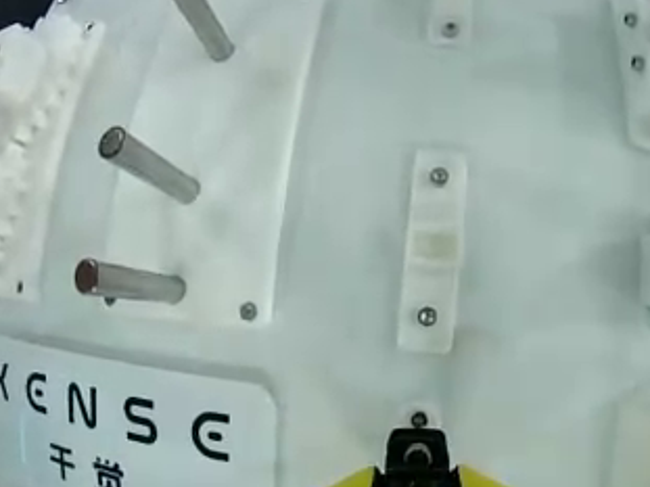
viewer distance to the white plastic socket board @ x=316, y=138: 13.5 cm
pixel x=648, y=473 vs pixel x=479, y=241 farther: pixel x=479, y=241
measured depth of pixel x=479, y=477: 9.4 cm
